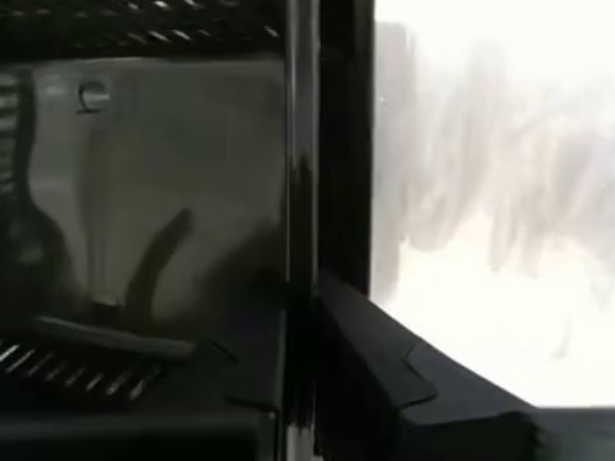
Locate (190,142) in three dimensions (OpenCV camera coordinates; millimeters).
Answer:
(-35, -26, 165)

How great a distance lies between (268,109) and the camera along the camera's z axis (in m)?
0.157

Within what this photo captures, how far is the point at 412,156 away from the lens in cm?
16.4

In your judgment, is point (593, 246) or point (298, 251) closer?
point (298, 251)

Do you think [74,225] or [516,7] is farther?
[74,225]

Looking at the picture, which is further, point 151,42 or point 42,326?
point 42,326

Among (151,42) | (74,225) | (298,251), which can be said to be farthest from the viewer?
(74,225)

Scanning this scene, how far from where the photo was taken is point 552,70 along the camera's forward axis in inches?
5.96

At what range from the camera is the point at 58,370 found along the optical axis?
16.1cm

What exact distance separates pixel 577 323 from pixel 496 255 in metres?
0.028

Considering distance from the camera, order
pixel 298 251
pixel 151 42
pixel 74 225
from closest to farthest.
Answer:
pixel 298 251 < pixel 151 42 < pixel 74 225

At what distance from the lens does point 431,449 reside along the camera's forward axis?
51 millimetres

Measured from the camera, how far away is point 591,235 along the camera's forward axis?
0.158 meters

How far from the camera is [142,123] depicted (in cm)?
16.7

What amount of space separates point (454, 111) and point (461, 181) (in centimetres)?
1.9

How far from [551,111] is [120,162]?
0.403ft

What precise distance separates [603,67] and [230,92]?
96 mm

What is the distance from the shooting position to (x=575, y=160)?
0.155 metres

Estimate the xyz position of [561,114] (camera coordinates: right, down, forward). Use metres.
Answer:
(0.065, -0.030, 0.153)

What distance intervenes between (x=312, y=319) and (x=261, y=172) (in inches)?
3.05

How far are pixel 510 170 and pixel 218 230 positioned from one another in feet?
0.271

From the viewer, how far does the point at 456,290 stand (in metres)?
0.169

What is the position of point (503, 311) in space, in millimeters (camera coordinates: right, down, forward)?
(54, 22, 167)
